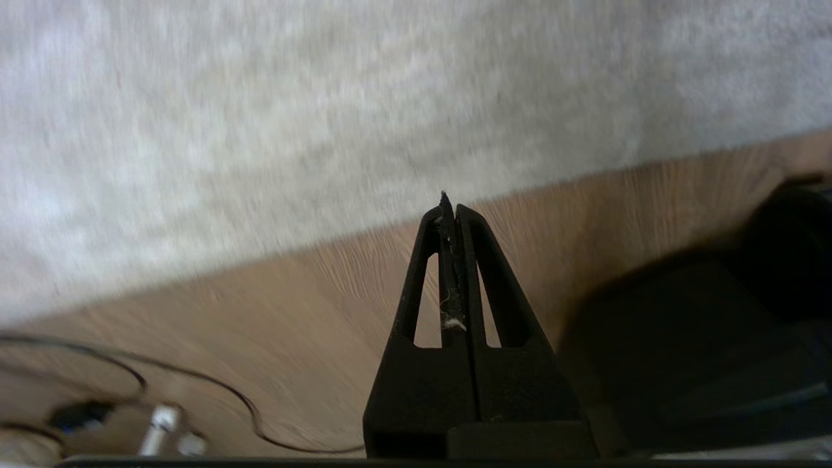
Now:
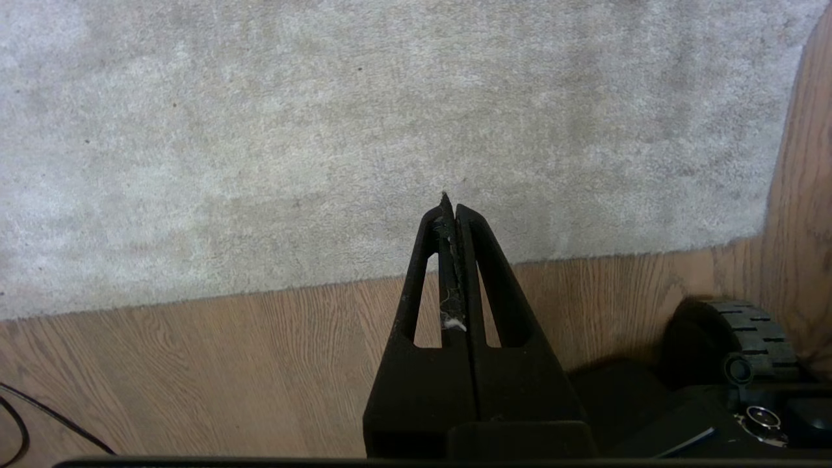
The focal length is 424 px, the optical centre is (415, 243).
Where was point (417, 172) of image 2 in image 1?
[437, 98]
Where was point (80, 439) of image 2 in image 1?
[185, 375]
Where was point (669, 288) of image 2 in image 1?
[766, 171]
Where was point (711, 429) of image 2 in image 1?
[821, 384]
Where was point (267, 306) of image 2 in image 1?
[304, 258]
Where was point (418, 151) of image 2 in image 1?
[433, 72]
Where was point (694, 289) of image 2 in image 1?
[800, 168]
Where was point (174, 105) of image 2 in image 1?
[118, 77]
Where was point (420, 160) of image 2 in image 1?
[437, 82]
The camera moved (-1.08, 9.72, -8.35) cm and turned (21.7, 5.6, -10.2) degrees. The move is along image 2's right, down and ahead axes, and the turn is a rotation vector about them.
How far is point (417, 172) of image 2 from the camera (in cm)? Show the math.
Match in image 1: (437, 98)
Lens distortion: small
With the camera's turn undone = (437, 98) rotated by (-21.7, -5.6, 10.2) degrees = (405, 265)
Parallax in y = 265 - 172 = 93 px
Pixels from centre = 265 - 243 = 22 px
Depth = (focal length * move down - pixels from centre * move ahead) / parallax = (424 * 9.72 - 22 * (-8.35)) / 93 = (4121.28 - (-183.7)) / 93 = 4304.98 / 93 = 46.3 cm
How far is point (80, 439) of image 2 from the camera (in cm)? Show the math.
Match in image 1: (185, 375)
Lens distortion: small
With the camera's turn undone = (185, 375) rotated by (-21.7, -5.6, 10.2) degrees = (28, 538)
Parallax in y = 538 - 439 = 99 px
Pixels from centre = 538 - 243 = 295 px
Depth = (focal length * move down - pixels from centre * move ahead) / parallax = (424 * 9.72 - 295 * (-8.35)) / 99 = (4121.28 - (-2463.25)) / 99 = 6584.53 / 99 = 66.5 cm
